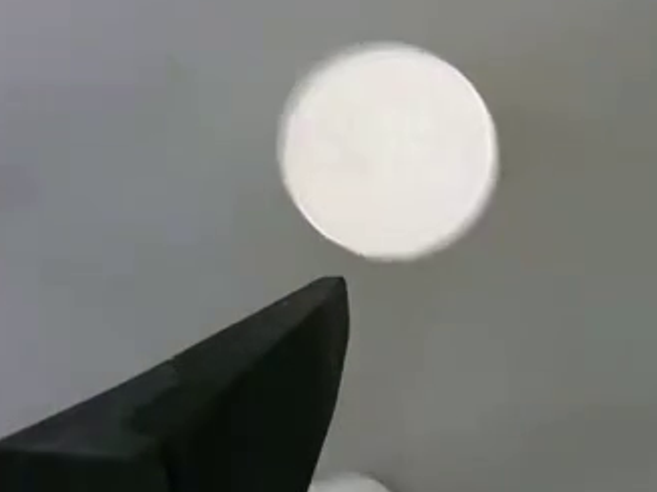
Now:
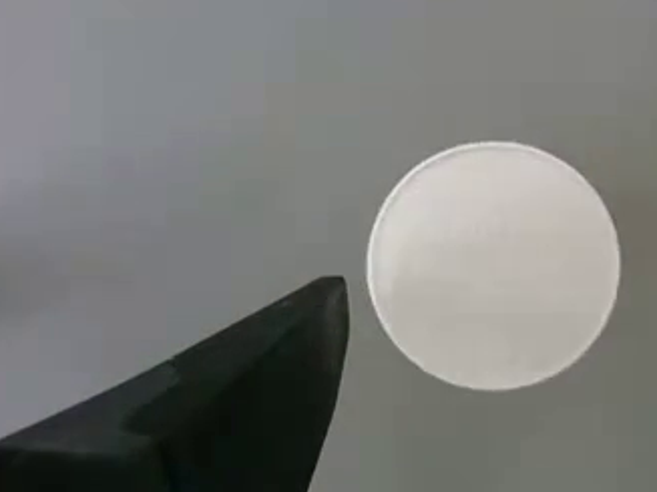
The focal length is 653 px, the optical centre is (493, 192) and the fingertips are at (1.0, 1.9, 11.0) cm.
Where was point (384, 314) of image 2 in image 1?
[297, 195]
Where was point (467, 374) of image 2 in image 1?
[368, 242]
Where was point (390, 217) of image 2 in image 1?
[298, 111]
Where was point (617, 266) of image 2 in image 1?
[492, 151]
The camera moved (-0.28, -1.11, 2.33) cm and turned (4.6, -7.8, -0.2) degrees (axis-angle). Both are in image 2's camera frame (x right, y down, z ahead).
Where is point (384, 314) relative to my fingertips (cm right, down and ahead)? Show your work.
In image 1: (297, 195)
Lens distortion: small
Without the rotation = (297, 195) rotated by (-4.6, 7.8, 0.2) degrees = (390, 246)
Disparity in y = 246 − 314 = -68 px
Pixels from centre = 246 − 192 = 54 px
Depth = (focal length × move down − pixels from centre × move ahead) / disparity = (653 × (-1.11) − 54 × 2.33) / (-68) = (-724.83 − 125.82) / (-68) = -850.65 / (-68) = 12.5 cm
Right of the camera = (x − centre x) × depth / focal length = (384 − 493) × 12.5 / 653 = -2.1 cm
Down from the camera = (y − centre y) × depth / focal length = (314 − 192) × 12.5 / 653 = 2.3 cm
Offset = (right, down, depth) − fingertips = (-2.1, 2.3, 12.5) − (1.0, 1.9, 11.0) = (-3.1, 0.4, 1.5) cm
Between the fingers? maybe
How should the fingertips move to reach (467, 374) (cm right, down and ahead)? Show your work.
In image 1: (368, 242)
Lens distortion: small
Without the rotation = (368, 242) rotated by (-4.6, 7.8, 0.2) degrees = (457, 294)
Disparity in y = 294 − 374 = -80 px
Pixels from centre = 294 − 192 = 102 px
Depth = (focal length × move down − pixels from centre × move ahead) / disparity = (653 × (-1.11) − 102 × 2.33) / (-80) = (-724.83 − 237.66) / (-80) = -962.49 / (-80) = 12.0 cm
Right of the camera = (x − centre x) × depth / focal length = (467 − 493) × 12.0 / 653 = -0.5 cm
Down from the camera = (y − centre y) × depth / focal length = (374 − 192) × 12.0 / 653 = 3.3 cm
Offset = (right, down, depth) − fingertips = (-0.5, 3.3, 12.0) − (1.0, 1.9, 11.0) = (-1.5, 1.4, 1.0) cm
Between the fingers? maybe
